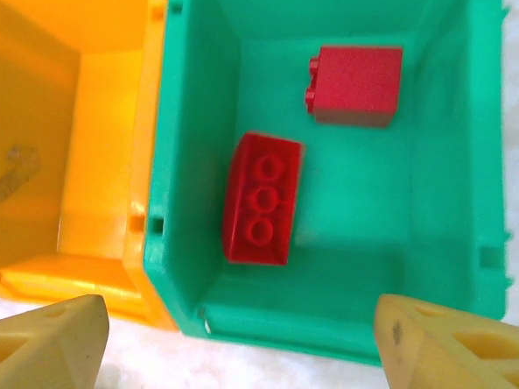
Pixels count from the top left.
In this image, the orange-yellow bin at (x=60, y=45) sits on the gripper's left.
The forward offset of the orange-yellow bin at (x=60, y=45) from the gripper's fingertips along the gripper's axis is 0.176 meters.
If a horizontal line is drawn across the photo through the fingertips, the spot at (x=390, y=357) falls below it.
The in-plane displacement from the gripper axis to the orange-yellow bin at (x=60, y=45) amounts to 0.118 meters left and 0.056 meters up.
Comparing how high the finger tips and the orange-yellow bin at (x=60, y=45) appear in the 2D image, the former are lower.
